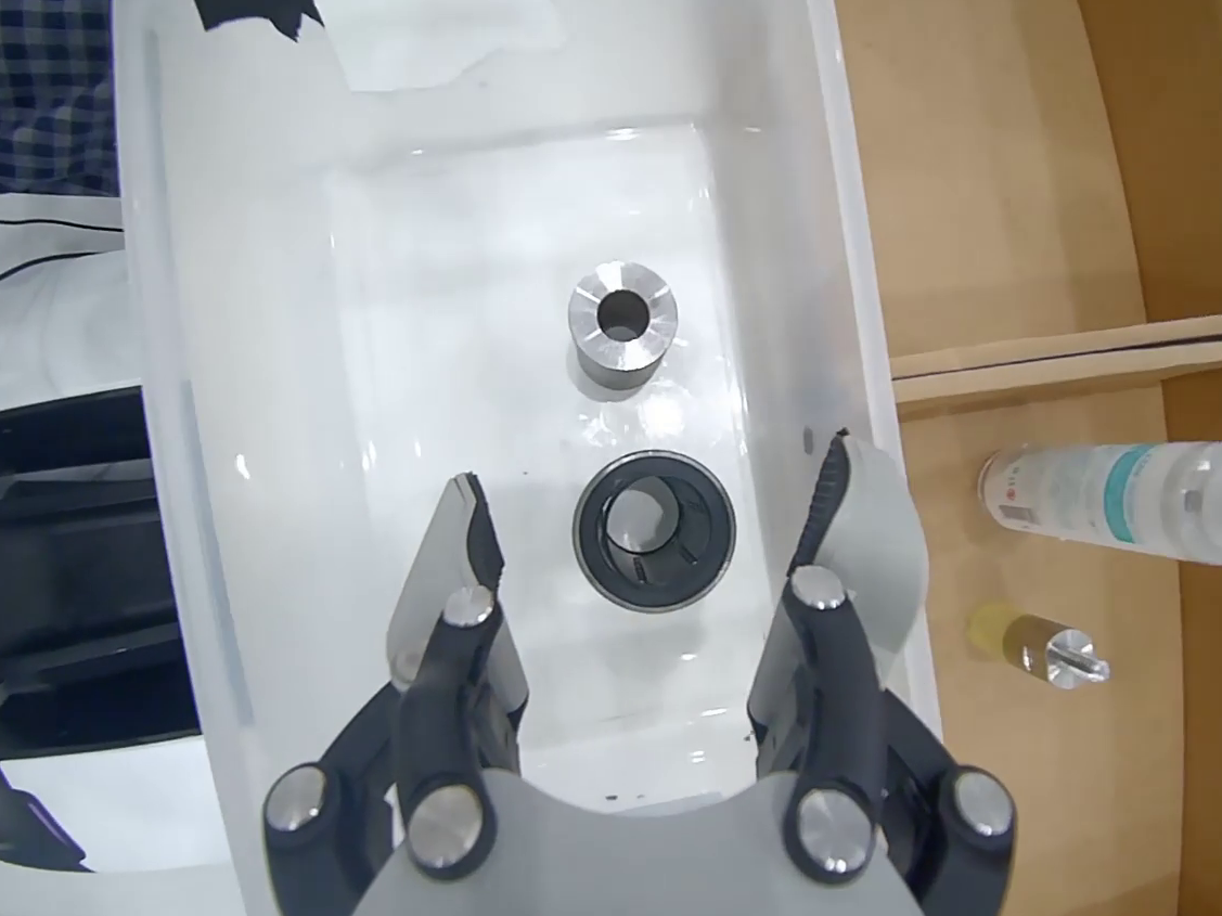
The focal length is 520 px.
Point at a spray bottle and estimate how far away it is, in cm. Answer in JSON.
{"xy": [1124, 506], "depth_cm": 16.8}
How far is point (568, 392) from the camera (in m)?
0.229
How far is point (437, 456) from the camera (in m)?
0.224
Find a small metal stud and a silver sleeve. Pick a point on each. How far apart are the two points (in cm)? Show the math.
Small metal stud: pixel (1056, 660), depth ≈ 20.1 cm
Silver sleeve: pixel (620, 323), depth ≈ 18.9 cm
Gap across the image ≈ 21.9 cm
Depth gap = 20.1 − 18.9 = 1.2 cm
Total distance = √(gap across the image² + depth gap²) = √(21.9² + 1.2²) = 21.9 cm
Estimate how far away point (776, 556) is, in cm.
23.6
